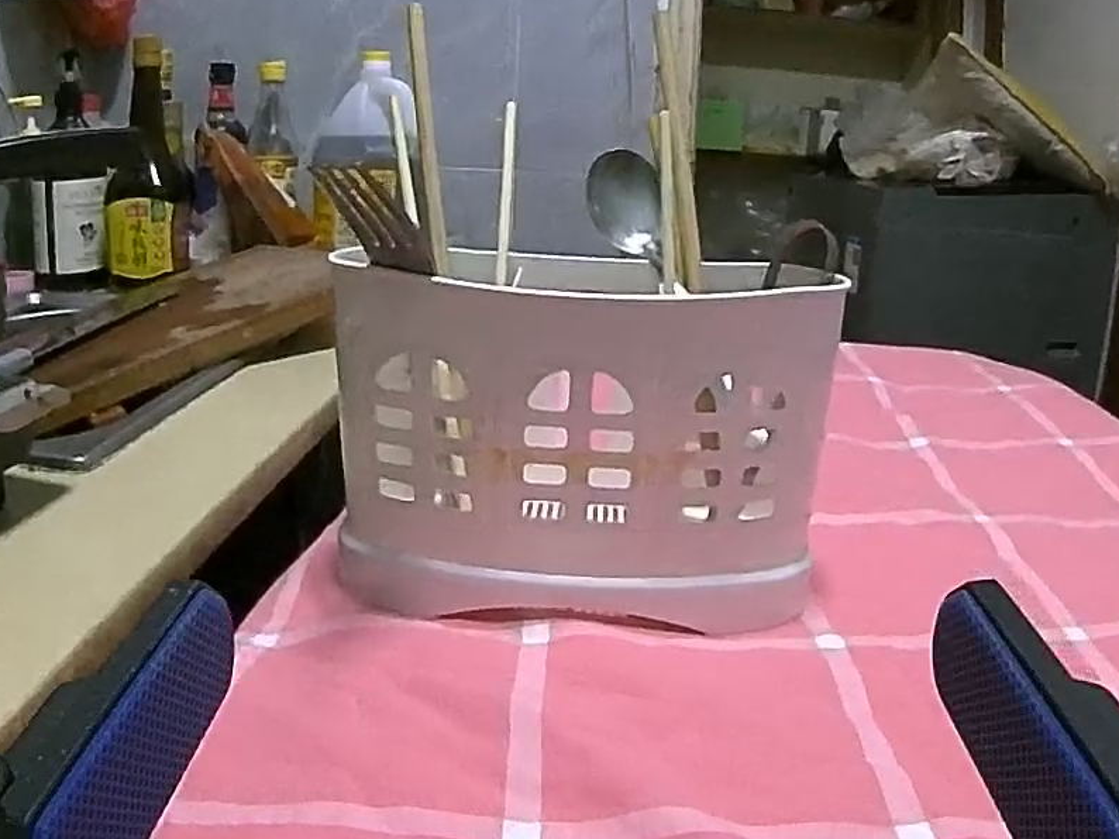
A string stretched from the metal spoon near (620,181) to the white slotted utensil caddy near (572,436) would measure 117 mm.
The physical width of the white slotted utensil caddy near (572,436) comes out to 174 mm.
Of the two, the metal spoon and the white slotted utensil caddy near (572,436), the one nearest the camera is the white slotted utensil caddy.
